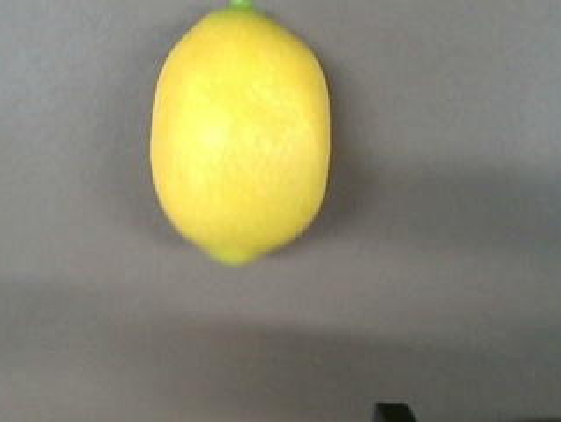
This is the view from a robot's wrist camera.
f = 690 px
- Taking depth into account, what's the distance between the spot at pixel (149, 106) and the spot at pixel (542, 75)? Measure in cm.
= 15
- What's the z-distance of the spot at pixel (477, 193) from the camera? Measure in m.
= 0.28
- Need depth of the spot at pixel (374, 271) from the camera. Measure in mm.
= 280
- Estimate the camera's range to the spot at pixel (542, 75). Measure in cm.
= 27
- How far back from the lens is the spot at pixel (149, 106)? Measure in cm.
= 27
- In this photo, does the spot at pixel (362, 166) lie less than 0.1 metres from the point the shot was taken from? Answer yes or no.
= no
